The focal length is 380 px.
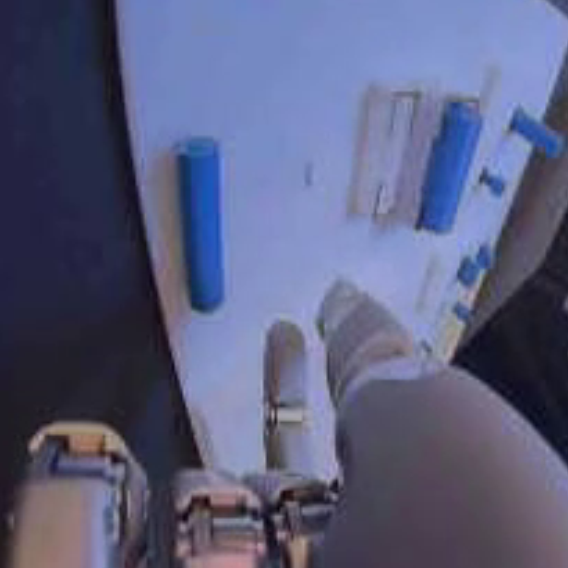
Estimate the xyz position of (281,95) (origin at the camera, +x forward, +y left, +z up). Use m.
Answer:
(0.149, 0.003, 0.060)

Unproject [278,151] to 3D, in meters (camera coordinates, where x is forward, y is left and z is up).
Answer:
(0.160, 0.003, 0.045)

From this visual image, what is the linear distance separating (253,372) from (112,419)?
8.1 cm

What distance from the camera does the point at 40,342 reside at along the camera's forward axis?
0.127 metres

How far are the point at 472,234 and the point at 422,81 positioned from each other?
0.176 metres

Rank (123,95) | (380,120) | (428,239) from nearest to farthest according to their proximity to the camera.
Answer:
1. (123,95)
2. (380,120)
3. (428,239)

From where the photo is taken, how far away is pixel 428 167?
0.709 feet

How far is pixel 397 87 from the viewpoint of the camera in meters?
0.184

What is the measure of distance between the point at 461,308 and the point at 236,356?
0.917 ft

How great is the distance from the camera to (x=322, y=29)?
5.72 inches

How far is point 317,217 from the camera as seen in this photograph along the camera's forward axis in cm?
19.3

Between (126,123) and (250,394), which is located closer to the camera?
(126,123)

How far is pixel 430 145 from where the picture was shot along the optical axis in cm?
21.7

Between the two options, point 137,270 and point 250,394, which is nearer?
point 137,270

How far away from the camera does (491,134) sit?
0.262 meters

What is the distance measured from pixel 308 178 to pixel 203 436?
124mm

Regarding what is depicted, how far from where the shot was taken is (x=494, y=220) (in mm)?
353
